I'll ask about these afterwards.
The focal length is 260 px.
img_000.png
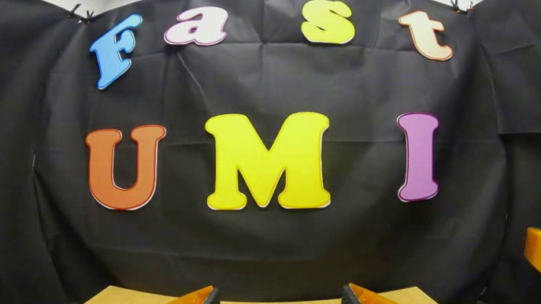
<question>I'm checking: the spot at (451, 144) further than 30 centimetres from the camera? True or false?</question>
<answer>true</answer>
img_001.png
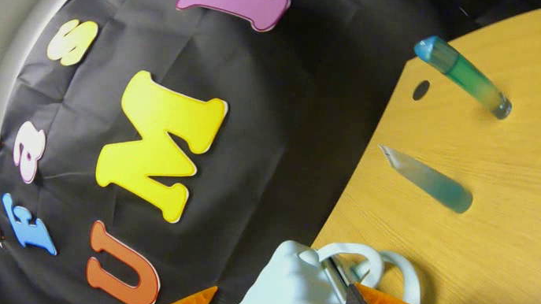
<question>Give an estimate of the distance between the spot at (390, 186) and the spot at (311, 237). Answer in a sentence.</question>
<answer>The 3D distance between the spot at (390, 186) and the spot at (311, 237) comes to 26.1 centimetres.</answer>
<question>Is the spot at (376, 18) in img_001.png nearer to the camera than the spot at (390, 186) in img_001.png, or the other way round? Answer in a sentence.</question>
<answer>Comparing how far the spot at (390, 186) in img_001.png and the spot at (376, 18) in img_001.png are from the camera, the nearer is the spot at (390, 186) in img_001.png.</answer>
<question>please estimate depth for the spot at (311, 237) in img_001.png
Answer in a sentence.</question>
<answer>The distance from the camera to the spot at (311, 237) in img_001.png is 56.8 centimetres.</answer>
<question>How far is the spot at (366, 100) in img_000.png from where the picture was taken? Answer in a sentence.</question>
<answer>The distance from the camera to the spot at (366, 100) in img_000.png is 68.2 centimetres.</answer>
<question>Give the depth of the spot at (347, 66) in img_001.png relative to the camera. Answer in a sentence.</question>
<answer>The spot at (347, 66) in img_001.png lies at roughly 55.0 centimetres from the camera.</answer>
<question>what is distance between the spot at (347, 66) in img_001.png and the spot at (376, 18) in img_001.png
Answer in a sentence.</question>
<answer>The segment joining the spot at (347, 66) in img_001.png and the spot at (376, 18) in img_001.png has a length of 20.1 centimetres.</answer>
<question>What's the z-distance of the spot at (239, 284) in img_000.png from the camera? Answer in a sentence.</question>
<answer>The spot at (239, 284) in img_000.png appears at a camera distance of 62.7 centimetres.</answer>
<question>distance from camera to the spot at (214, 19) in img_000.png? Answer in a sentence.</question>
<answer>The distance between the camera and the spot at (214, 19) in img_000.png comes out to 72.0 centimetres.</answer>
